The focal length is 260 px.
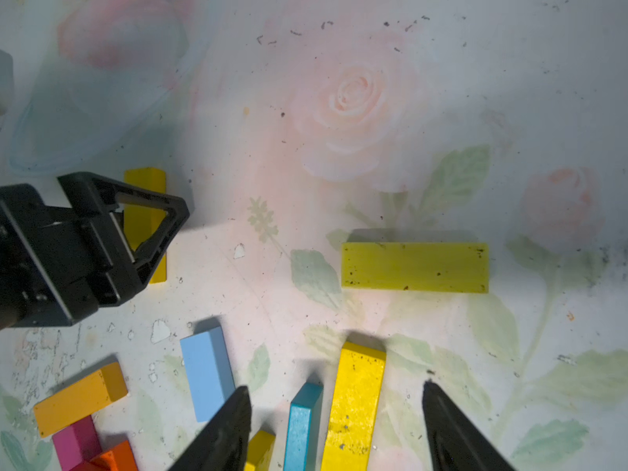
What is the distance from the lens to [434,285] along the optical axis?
0.528 feet

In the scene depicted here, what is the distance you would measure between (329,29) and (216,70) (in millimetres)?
99

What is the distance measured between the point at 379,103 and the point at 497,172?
9.0cm

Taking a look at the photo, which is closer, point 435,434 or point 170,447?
point 435,434

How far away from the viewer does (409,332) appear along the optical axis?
0.176 m

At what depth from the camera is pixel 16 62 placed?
0.311m

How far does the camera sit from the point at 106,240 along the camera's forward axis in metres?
0.139

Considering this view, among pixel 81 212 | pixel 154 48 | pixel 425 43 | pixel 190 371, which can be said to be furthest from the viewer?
pixel 154 48

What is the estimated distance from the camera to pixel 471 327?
0.542 ft

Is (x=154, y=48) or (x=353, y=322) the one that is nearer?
(x=353, y=322)

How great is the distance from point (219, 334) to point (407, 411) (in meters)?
0.148

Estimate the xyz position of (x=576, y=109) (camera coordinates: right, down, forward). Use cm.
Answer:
(16.0, -7.2, 15.4)

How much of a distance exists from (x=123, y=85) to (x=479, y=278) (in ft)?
1.108

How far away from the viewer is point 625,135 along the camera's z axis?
14.6cm

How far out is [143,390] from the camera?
239mm

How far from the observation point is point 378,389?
0.167 m

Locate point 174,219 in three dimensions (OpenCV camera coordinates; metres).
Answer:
(-0.093, -0.010, 0.183)
